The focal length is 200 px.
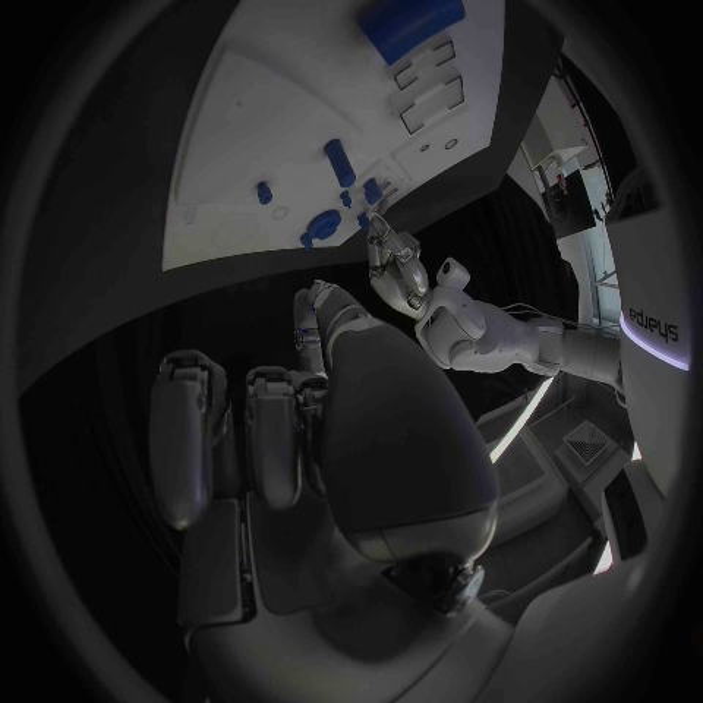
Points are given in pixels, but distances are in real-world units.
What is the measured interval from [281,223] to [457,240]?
1.11m

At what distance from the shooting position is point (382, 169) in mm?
226

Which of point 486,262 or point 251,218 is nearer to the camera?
point 251,218

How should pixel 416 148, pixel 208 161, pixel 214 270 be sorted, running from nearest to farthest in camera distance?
pixel 208 161 < pixel 416 148 < pixel 214 270

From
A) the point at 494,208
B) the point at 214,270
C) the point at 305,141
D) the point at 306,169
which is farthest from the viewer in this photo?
the point at 494,208

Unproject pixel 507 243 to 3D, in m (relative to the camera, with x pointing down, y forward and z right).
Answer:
(-0.565, 0.954, 1.052)

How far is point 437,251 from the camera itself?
3.252 feet

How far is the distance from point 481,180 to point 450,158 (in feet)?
0.88

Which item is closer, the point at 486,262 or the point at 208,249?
the point at 208,249

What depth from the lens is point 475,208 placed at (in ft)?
3.16

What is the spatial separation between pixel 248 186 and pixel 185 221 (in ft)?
0.24

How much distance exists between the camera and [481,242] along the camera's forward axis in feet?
3.24

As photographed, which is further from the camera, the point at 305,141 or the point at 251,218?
the point at 251,218

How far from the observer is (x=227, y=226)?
0.635 feet

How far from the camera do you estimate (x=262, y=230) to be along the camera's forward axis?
248 millimetres

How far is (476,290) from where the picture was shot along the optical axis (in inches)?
39.91

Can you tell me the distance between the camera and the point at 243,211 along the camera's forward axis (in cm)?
18.8

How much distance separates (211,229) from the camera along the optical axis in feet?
0.59

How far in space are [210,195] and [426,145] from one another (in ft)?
0.88

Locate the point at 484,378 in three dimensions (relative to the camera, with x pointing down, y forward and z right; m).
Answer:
(0.142, 1.081, 0.885)

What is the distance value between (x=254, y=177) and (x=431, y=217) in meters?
0.64

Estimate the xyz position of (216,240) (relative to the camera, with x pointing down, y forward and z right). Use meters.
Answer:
(-0.113, 0.203, -0.168)

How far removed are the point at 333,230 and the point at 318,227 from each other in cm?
3.5
